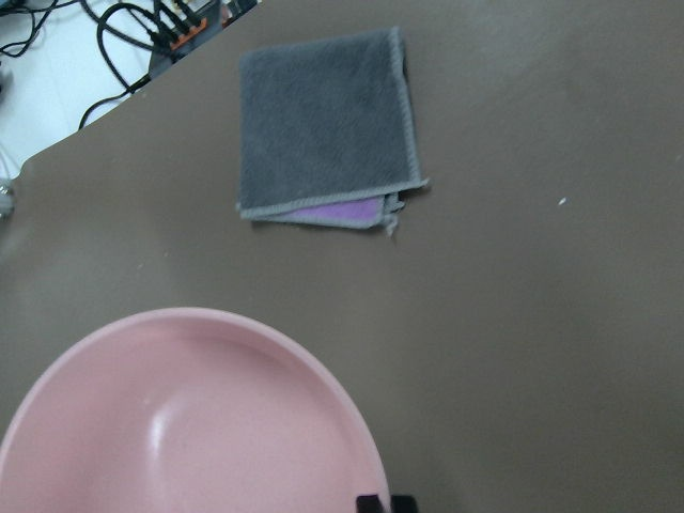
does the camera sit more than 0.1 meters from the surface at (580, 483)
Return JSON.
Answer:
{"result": true}
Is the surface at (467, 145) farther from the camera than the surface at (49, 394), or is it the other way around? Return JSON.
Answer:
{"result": "surface at (467, 145)"}
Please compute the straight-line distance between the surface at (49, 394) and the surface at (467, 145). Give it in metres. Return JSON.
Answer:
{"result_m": 0.256}
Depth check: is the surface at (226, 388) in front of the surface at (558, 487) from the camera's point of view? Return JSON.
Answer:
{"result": true}
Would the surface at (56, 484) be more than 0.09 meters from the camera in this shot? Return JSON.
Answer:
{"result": true}
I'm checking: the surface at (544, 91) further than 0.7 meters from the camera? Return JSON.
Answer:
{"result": false}
